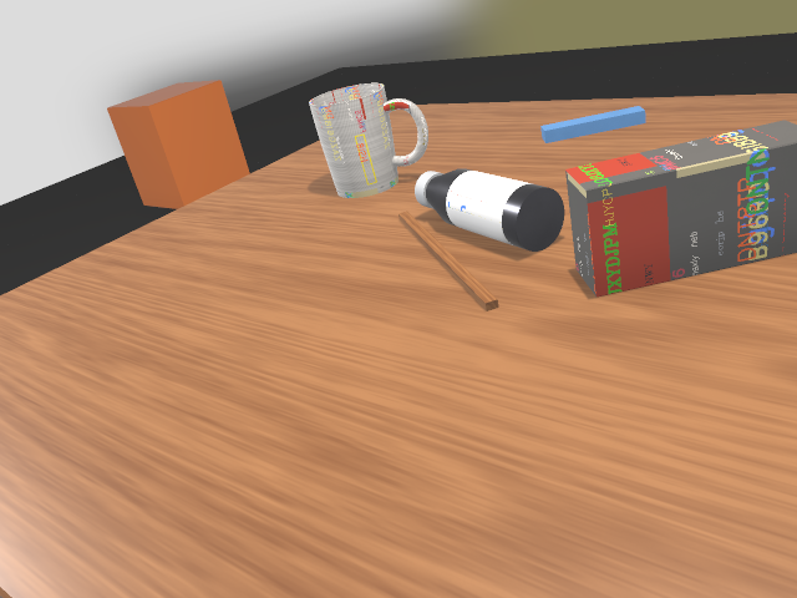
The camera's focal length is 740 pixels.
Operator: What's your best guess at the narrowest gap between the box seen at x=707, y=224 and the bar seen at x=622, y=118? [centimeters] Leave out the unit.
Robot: 28
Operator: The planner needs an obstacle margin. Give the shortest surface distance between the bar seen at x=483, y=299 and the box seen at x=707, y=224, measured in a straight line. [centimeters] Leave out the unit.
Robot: 6
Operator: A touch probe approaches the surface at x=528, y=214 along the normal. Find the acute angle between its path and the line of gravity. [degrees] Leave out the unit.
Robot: 90
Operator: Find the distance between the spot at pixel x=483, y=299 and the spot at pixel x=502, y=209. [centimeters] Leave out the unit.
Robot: 8
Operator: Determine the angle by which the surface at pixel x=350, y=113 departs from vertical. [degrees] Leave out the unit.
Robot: 1
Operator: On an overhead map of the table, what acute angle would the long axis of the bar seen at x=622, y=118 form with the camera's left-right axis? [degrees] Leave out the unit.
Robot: 0
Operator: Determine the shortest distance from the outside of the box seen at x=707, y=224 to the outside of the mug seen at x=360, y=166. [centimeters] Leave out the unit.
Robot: 25
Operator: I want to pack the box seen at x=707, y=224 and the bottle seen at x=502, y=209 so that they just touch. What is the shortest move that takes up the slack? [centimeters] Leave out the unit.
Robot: 4
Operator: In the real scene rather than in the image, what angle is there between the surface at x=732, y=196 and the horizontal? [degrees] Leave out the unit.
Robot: 90
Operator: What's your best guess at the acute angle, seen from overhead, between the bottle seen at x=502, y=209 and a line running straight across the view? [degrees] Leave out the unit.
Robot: 56
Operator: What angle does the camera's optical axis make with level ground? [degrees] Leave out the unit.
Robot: 26
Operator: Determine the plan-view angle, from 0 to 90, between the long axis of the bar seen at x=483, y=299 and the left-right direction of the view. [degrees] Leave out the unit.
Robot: 74
